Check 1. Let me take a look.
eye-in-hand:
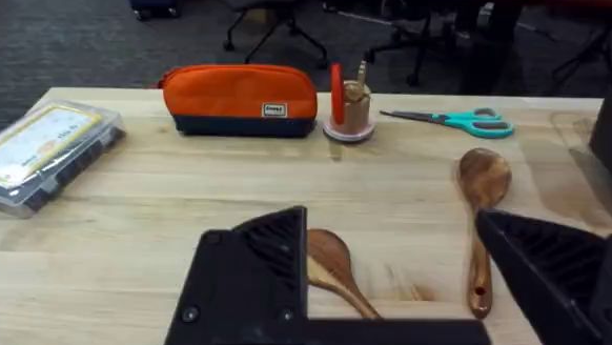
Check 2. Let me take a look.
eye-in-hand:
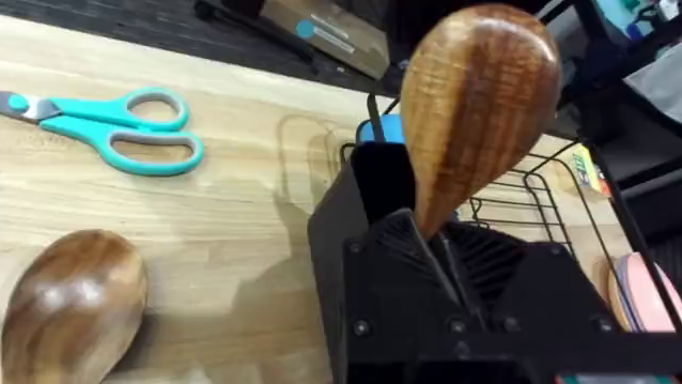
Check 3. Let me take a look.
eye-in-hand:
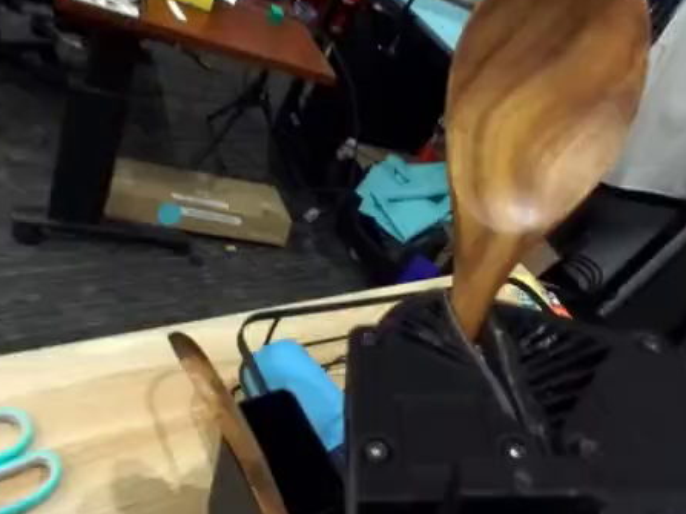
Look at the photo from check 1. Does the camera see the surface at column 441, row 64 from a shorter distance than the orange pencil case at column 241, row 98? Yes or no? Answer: No.
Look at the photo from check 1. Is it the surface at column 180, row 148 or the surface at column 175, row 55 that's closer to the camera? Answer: The surface at column 180, row 148 is nearer.
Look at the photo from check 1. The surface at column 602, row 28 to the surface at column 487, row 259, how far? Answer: About 3755mm apart.
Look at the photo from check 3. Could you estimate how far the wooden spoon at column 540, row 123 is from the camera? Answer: 173mm, roughly.
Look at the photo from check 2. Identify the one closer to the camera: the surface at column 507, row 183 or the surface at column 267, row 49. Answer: Going with the surface at column 507, row 183.
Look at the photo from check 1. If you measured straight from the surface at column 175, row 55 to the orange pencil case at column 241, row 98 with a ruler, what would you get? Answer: I get 2468mm.
